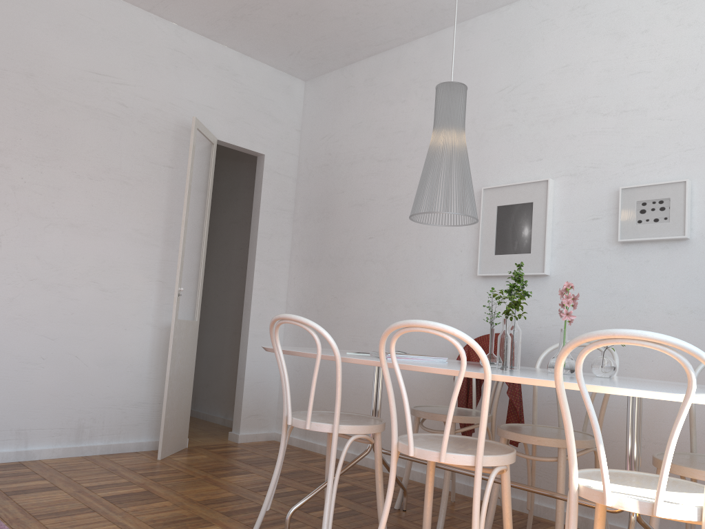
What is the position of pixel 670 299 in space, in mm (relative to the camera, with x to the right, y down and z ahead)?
(1476, 112, 2836)

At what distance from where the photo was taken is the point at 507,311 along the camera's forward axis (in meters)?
2.20

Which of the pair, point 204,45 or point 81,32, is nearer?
point 81,32

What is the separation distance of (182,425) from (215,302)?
5.52ft

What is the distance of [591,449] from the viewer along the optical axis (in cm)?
243

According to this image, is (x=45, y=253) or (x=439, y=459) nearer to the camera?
(x=439, y=459)

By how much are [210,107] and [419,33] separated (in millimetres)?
1568

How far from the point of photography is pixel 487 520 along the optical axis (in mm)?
2560

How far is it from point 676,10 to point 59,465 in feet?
13.3

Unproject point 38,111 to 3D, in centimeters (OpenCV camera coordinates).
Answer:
(-186, -96, 361)

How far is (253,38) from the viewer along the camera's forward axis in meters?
4.37

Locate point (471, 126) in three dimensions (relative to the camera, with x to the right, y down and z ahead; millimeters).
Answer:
(735, -920, 3776)

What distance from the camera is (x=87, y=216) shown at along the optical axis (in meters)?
3.79

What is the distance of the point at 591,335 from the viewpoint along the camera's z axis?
1478mm

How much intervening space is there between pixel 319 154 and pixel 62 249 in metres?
2.02

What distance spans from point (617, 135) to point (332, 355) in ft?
6.20

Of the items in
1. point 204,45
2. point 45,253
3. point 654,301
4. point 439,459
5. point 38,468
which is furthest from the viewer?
point 204,45

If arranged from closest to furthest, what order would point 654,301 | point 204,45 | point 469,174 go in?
1. point 469,174
2. point 654,301
3. point 204,45

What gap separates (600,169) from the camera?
10.3 ft

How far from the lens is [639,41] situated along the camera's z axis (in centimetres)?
309

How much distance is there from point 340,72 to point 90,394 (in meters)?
2.93

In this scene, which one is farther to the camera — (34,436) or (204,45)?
(204,45)

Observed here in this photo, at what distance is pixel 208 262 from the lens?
19.0 feet
